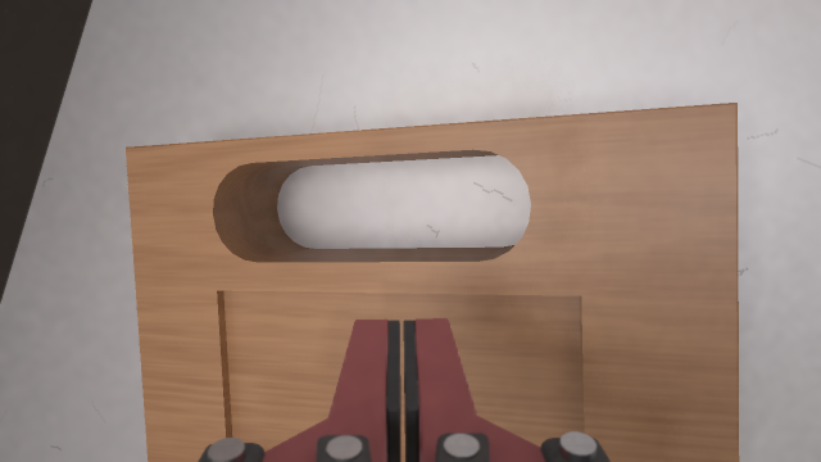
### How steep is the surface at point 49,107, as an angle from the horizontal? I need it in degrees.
approx. 90°

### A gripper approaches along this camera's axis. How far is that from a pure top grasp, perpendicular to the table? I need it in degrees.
approx. 18°

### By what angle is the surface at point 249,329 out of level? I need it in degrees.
approx. 0°

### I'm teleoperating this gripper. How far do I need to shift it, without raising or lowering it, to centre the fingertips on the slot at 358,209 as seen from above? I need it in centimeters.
approx. 3.7 centimetres

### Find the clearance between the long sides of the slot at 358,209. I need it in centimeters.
approx. 2.9 centimetres

